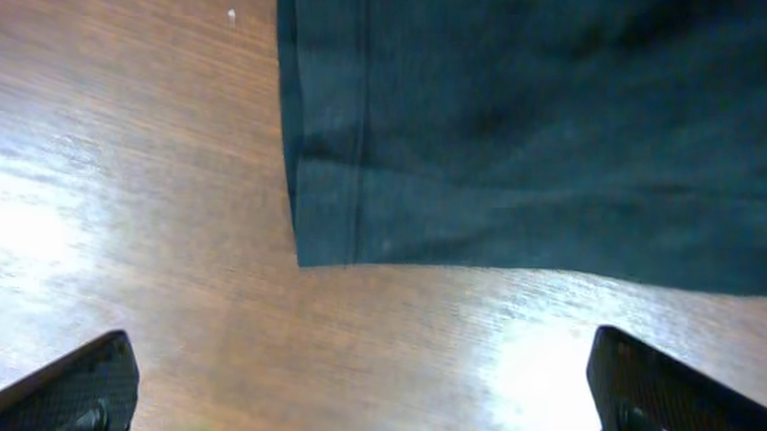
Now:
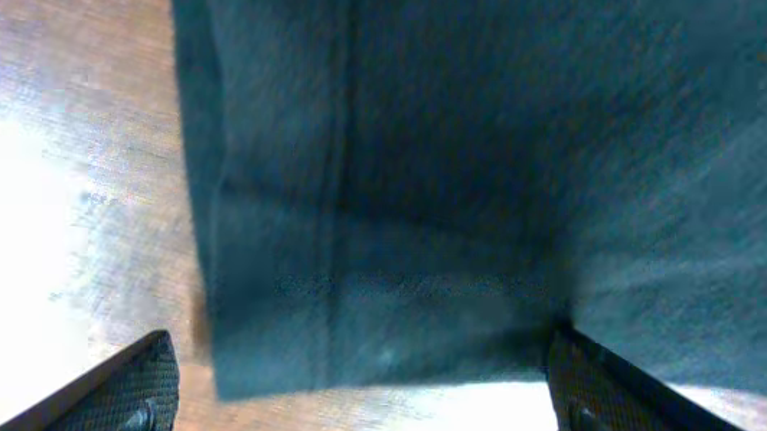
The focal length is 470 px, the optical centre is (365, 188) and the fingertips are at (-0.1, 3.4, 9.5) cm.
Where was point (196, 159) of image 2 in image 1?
[289, 142]
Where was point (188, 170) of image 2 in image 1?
[284, 147]
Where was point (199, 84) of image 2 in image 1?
[292, 101]
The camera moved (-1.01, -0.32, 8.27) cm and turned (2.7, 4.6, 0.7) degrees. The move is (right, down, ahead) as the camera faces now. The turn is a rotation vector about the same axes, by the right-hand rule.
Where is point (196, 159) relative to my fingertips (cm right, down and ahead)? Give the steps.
Match in image 1: (289, 142)
Lens distortion: small
With the camera's turn undone = (289, 142) rotated by (-2.7, -4.6, -0.7) degrees = (250, 165)
Disparity in x = 250 - 196 = 54 px
Pixels from centre = 250 - 365 = -115 px
Depth = (focal length * move right - pixels from centre * move ahead) / disparity = (470 * (-1.01) - (-115) * 8.27) / 54 = (-474.7 - (-951.05)) / 54 = 476.35 / 54 = 8.8 cm
Right of the camera = (x - centre x) * depth / focal length = (196 - 365) * 8.8 / 470 = -3.2 cm
Down from the camera = (y - centre y) * depth / focal length = (159 - 188) * 8.8 / 470 = -0.5 cm
From the fingertips = (right, down, depth) - fingertips = (-3.2, -0.5, 8.8) - (-0.1, 3.4, 9.5) = (-3.1, -3.9, -0.7) cm
Would the fingertips close on that exact spot? no
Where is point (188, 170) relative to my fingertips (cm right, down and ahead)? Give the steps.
Match in image 1: (284, 147)
Lens distortion: small
With the camera's turn undone = (284, 147) rotated by (-2.7, -4.6, -0.7) degrees = (244, 170)
Disparity in x = 244 - 188 = 56 px
Pixels from centre = 244 - 365 = -121 px
Depth = (focal length * move right - pixels from centre * move ahead) / disparity = (470 * (-1.01) - (-121) * 8.27) / 56 = (-474.7 - (-1000.67)) / 56 = 525.97 / 56 = 9.4 cm
Right of the camera = (x - centre x) * depth / focal length = (188 - 365) * 9.4 / 470 = -3.5 cm
Down from the camera = (y - centre y) * depth / focal length = (170 - 188) * 9.4 / 470 = -0.4 cm
From the fingertips = (right, down, depth) - fingertips = (-3.5, -0.4, 9.4) - (-0.1, 3.4, 9.5) = (-3.4, -3.8, -0.1) cm
Would the fingertips close on that exact spot? no
